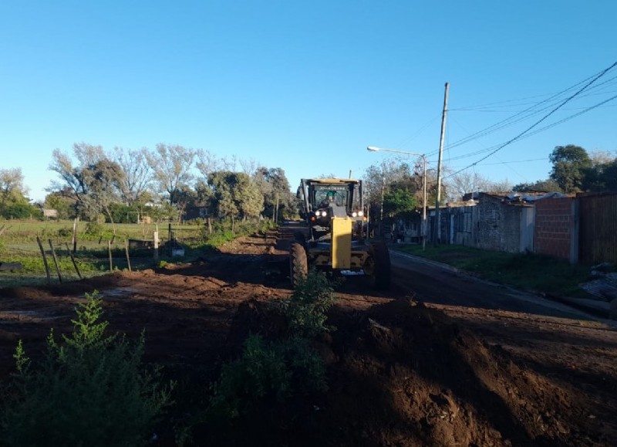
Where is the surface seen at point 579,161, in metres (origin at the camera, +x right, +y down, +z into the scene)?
(26.16, -5.95, 51.06)

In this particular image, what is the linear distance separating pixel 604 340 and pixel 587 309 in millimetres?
3999

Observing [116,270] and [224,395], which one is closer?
[224,395]

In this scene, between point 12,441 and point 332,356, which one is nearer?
point 12,441

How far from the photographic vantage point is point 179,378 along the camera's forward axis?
5203mm

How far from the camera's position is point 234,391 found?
4.50 metres

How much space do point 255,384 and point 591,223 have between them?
53.6 feet

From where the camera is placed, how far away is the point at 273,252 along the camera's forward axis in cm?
3028

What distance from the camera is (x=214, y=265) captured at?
22844 mm

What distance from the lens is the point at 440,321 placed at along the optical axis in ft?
20.5

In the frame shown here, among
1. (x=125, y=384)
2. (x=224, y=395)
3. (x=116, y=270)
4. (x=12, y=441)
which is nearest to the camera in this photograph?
(x=12, y=441)

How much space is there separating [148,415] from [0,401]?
1887 millimetres

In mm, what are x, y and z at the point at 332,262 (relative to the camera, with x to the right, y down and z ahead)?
(653, 1092, 14688)

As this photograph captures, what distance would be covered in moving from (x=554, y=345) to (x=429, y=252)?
78.2ft

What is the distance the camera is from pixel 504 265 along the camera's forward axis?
20609 millimetres

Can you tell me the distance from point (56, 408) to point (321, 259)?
11891 millimetres

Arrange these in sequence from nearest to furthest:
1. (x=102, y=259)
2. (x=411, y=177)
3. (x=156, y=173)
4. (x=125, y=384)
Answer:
(x=125, y=384)
(x=102, y=259)
(x=411, y=177)
(x=156, y=173)

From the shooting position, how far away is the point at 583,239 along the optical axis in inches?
704

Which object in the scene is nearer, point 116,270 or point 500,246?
point 116,270

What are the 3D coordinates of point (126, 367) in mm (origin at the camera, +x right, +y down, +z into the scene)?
(-1327, 1050, 3852)

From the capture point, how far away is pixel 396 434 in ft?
14.5

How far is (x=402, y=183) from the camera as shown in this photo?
186ft

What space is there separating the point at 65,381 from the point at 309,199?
1384cm
